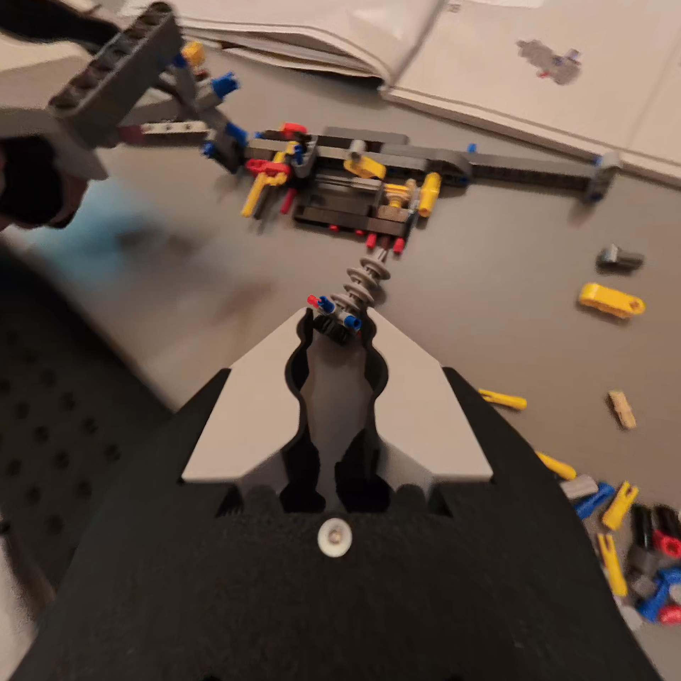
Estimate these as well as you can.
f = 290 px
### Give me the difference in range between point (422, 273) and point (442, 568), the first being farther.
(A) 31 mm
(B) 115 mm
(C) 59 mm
(B)

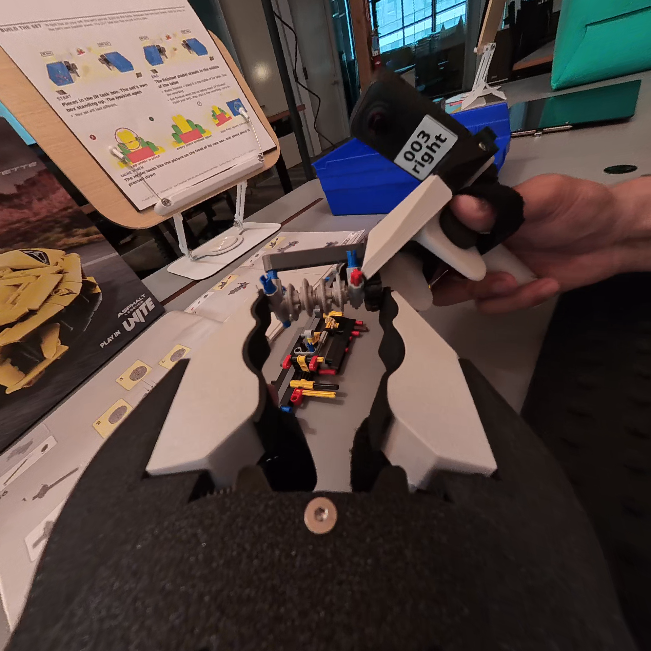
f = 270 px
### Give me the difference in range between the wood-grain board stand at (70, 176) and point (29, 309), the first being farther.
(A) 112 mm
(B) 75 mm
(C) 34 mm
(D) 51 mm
(D)

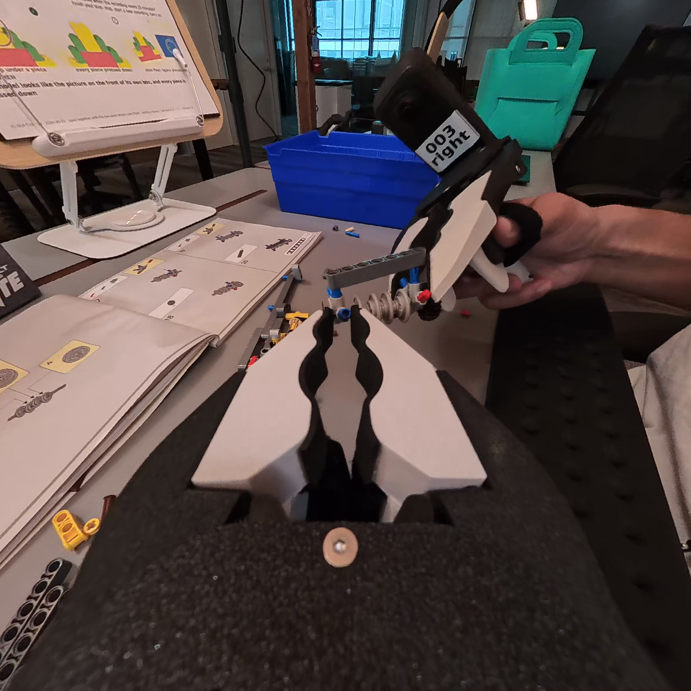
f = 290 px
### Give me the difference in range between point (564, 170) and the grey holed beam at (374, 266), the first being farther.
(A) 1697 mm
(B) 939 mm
(B)

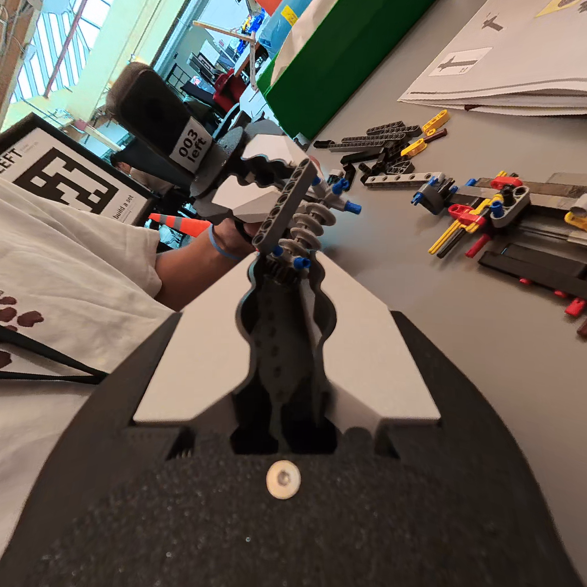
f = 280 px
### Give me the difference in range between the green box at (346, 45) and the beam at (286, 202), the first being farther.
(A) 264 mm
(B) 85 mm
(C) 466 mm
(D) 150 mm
(A)

